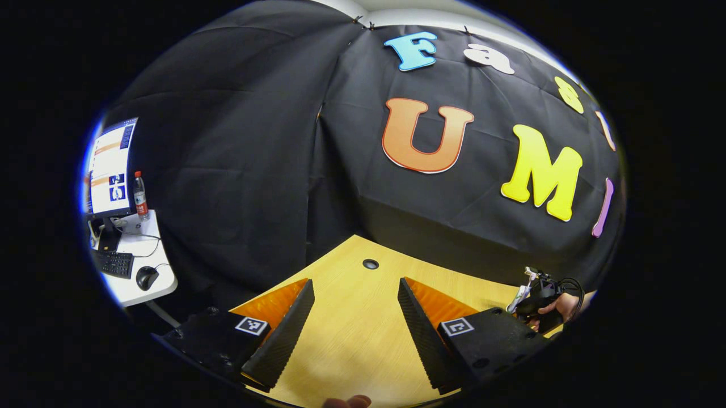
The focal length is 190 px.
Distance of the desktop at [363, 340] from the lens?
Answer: I'd say 25.1 cm.
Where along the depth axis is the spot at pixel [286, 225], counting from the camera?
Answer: 62.4 cm, roughly.
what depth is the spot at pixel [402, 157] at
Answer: Close to 55.4 cm.
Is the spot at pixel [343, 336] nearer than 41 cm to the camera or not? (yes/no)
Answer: yes
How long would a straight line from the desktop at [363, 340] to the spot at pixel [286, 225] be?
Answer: I get 51.3 cm.
